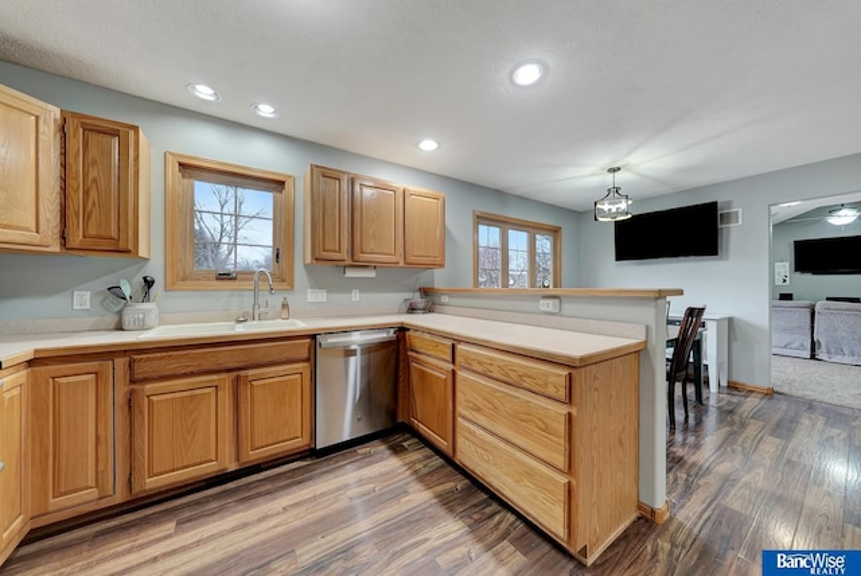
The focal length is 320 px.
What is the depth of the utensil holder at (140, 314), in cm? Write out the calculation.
Endpoints: (120, 316), (159, 316)
Actual span: about 24.4 cm
Apparent span = 159 - 120 = 39 px
Distance from the camera = focal length * actual span / apparent span = 320 * 24.4 / 39 = 200.2 cm
